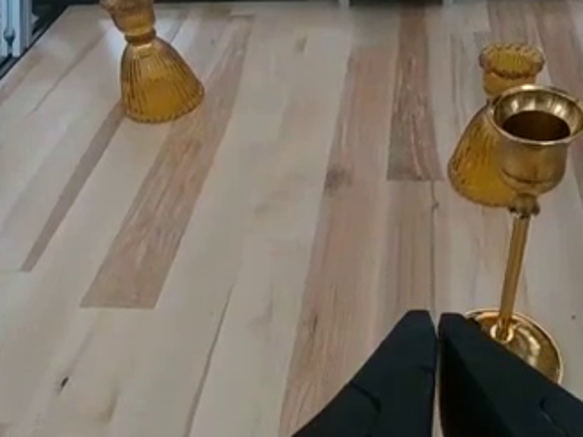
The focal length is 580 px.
The depth of the spot at pixel (232,181) is 42.8 cm.
Depth comparison of the spot at pixel (186,230) and the spot at pixel (204,36): the farther is the spot at pixel (204,36).
Looking through the camera, the spot at pixel (277,198) is about 40.7 cm away.
The depth of the spot at pixel (359,75) is 50.5 cm.
Relative to the camera, the spot at pixel (264,106) sits at a depth of 49.0 cm.
From the lens, the spot at pixel (455,122) is about 43.8 cm away.
The distance separating the spot at pixel (186,230) and the spot at pixel (232,181) is roughly 5.4 cm.
distance from the spot at pixel (264,106) to the spot at pixel (359,75) is roughly 8.8 cm
